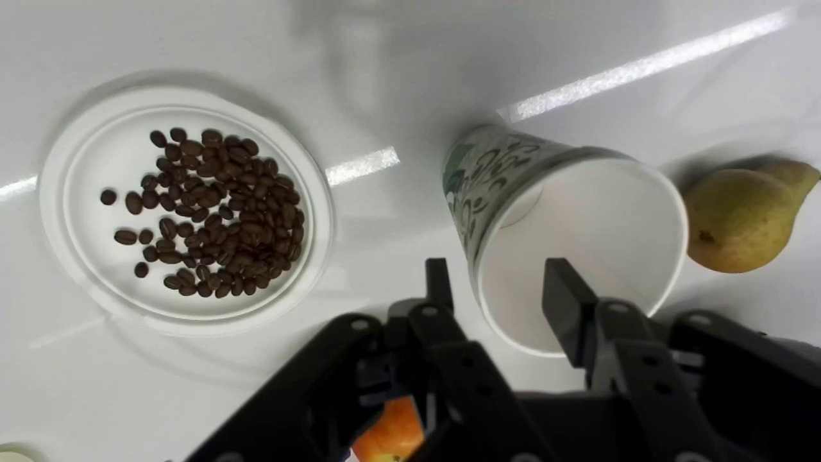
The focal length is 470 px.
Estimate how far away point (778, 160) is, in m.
0.320
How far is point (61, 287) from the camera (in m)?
0.279
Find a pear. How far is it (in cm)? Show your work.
Pixel: (742, 203)
Edge pixels: (751, 170), (758, 267)
Apparent span = √((758 − 751)² + (267 − 170)²) = 97 px
True span ≈ 5.9 cm
Distance from the camera = focal length × true span ÷ apparent span = 470 × 5.9 ÷ 97 = 28.6 cm
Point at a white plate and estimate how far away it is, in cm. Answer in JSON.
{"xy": [104, 154], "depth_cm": 24.8}
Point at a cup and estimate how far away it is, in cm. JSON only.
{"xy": [551, 199], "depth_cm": 26.6}
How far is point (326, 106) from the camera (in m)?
0.260
